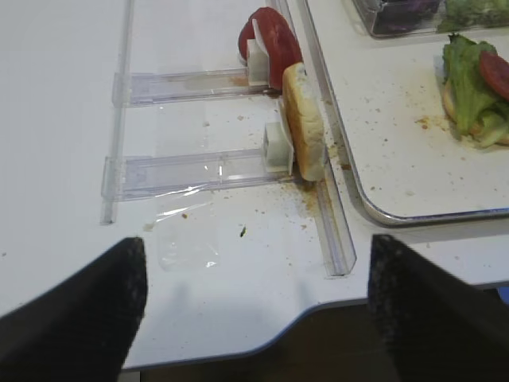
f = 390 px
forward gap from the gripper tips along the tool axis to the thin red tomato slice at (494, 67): 23.9 cm
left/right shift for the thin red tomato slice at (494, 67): 20.4 cm to the right
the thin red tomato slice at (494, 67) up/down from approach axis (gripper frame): 3.2 cm up
